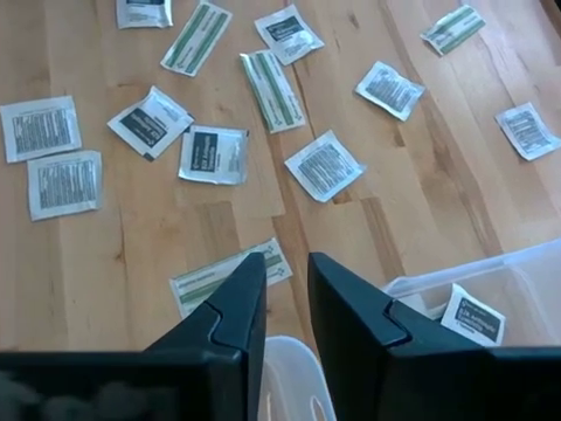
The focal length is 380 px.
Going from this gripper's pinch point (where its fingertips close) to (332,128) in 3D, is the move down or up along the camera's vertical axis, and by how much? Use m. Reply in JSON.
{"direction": "up", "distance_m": 0.094}

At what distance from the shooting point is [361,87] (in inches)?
14.87

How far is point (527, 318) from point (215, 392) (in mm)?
375

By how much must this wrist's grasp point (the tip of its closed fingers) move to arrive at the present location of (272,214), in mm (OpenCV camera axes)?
(-11, -14, 207)

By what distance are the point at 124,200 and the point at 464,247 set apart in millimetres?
293

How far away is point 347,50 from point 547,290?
290 mm

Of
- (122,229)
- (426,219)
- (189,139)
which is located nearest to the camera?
(122,229)

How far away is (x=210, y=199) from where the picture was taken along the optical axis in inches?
12.22

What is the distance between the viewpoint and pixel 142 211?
296 mm

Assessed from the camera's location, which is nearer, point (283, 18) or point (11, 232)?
point (11, 232)

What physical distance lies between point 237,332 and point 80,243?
0.259 meters

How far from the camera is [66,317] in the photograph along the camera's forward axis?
0.260 metres

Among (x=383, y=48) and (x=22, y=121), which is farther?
(x=383, y=48)

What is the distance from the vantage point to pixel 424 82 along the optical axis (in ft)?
1.304

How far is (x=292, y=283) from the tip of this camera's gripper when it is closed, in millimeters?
196

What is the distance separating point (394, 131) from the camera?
14.55 inches

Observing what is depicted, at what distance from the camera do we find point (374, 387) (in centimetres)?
6.6

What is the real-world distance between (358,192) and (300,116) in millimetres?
88

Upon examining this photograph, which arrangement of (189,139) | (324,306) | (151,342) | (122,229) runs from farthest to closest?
(189,139)
(122,229)
(151,342)
(324,306)

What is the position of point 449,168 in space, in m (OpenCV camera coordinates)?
(0.159, -0.039, 0.368)

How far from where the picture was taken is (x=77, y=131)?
0.305 m

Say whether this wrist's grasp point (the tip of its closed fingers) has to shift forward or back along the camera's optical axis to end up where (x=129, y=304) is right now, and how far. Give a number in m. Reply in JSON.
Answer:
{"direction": "forward", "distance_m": 0.162}

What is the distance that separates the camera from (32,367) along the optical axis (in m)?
0.033

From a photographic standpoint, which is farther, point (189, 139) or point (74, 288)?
point (189, 139)

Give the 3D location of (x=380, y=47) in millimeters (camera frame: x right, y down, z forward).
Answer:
(104, -171, 402)

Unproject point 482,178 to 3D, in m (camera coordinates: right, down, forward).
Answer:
(0.192, -0.031, 0.372)
